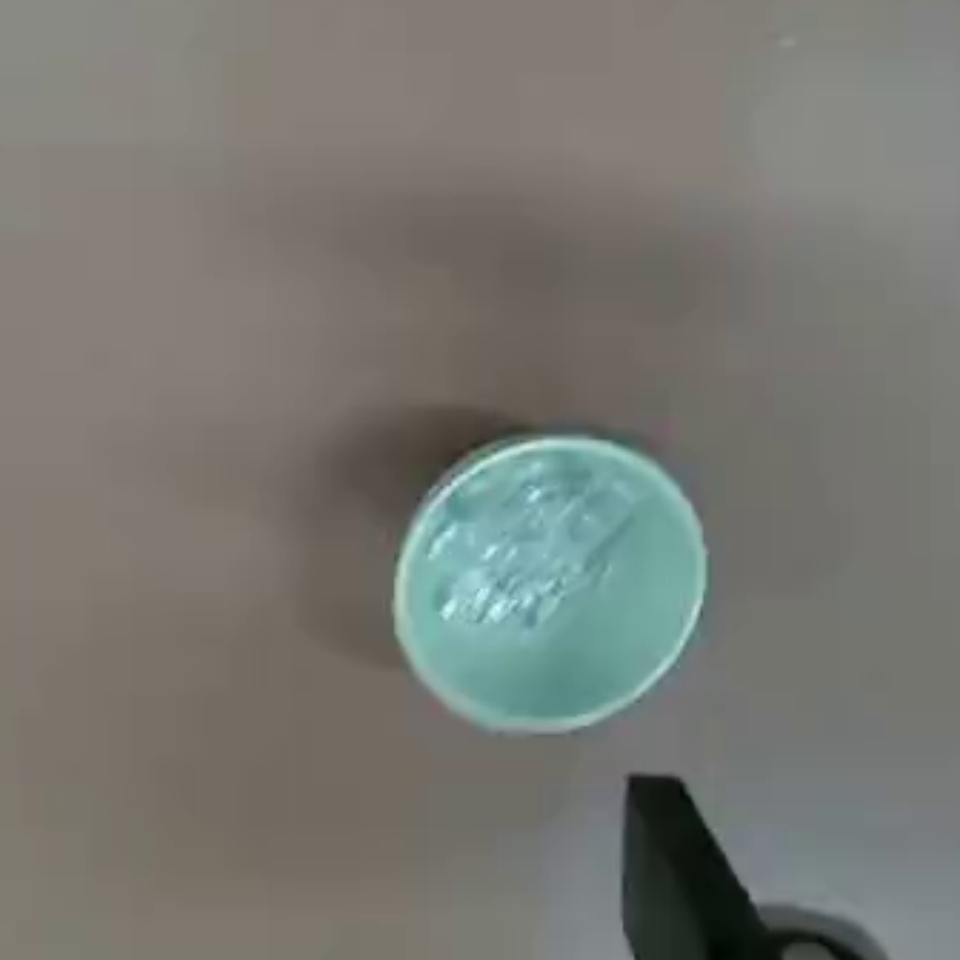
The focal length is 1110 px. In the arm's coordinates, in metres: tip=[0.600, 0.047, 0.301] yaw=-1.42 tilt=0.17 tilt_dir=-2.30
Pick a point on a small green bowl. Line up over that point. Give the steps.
Small green bowl: at (567, 675)
Where the gripper would land: (275, 370)
Gap right in the picture ≈ 0.114 m
Gap up in the picture ≈ -0.118 m
Picture right, in the arm's axes = (cos(yaw), sin(yaw)) = (cos(-1.42), sin(-1.42)) = (0.150, -0.989)
Picture up, in the arm's axes = (-sin(yaw), cos(yaw)) = (0.989, 0.150)
Move = gap right · picture right + gap up · picture up = 0.114 · (0.150, -0.989) + (-0.118) · (0.989, 0.150) = (-0.100, -0.130) m
New position = tip + move = (0.600, 0.047) + (-0.100, -0.130) = (0.500, -0.083) m
Distance to move = √((-0.100)² + (-0.130)²) = 0.164 m
Lined up already (within 0.02 m)? 0.164 ≥ 0.02, so no
